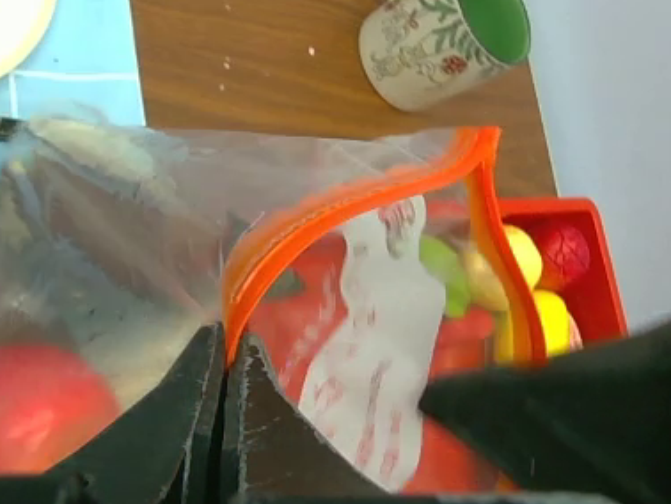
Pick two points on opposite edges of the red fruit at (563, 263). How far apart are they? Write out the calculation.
Physical size: about 5.9 cm
Opposite edges: (557, 224), (567, 287)
Size in pixels = sqrt((567 - 557)^2 + (287 - 224)^2) = 64 px
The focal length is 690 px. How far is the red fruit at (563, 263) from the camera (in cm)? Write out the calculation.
Depth = focal length * physical size / size in pixels = 690 * 5.9 / 64 = 63.6 cm
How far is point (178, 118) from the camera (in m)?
0.48
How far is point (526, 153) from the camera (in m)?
0.76
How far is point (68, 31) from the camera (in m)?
0.44
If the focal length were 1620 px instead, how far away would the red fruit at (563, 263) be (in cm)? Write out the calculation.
Depth = focal length * physical size / size in pixels = 1620 * 5.9 / 64 = 149.3 cm
